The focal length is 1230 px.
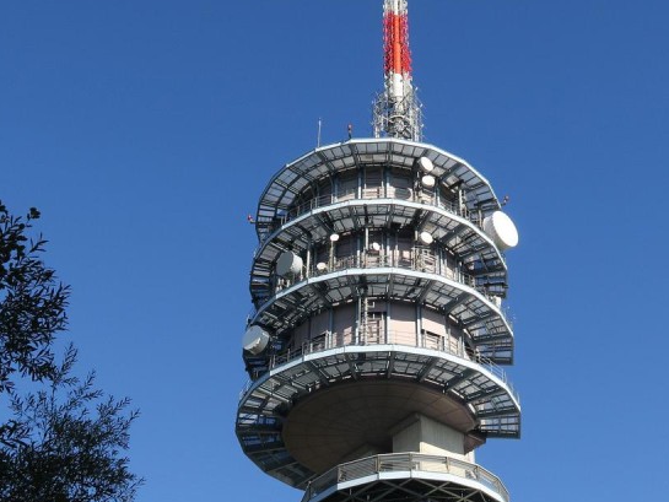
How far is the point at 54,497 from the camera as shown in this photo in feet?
63.8

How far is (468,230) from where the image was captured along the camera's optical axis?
5328cm

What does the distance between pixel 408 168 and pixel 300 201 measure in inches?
202

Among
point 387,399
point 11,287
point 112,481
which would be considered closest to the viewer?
point 11,287

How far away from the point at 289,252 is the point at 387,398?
321 inches

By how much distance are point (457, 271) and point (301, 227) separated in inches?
278

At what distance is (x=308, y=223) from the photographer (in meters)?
53.6

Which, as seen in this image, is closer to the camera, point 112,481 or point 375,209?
point 112,481

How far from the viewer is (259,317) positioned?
2104 inches

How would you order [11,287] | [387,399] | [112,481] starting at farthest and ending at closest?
[387,399], [112,481], [11,287]

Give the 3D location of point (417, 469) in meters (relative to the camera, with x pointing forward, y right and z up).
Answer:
(48.52, 3.32, -8.69)

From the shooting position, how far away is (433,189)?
54.4 metres

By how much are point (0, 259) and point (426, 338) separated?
36223 mm

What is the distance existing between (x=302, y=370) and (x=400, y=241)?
7199 mm

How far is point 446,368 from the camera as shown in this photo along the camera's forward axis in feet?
163

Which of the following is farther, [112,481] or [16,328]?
[112,481]

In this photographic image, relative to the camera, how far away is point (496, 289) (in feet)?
180

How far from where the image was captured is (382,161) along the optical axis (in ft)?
178

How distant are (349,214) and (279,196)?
4.89 m

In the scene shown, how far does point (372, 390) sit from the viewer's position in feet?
164

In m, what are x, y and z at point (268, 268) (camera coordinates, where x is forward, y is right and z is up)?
(55.40, -2.93, -0.78)

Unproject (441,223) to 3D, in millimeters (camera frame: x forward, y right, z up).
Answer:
(52925, 4629, 1168)

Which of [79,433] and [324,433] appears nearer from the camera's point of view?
[79,433]
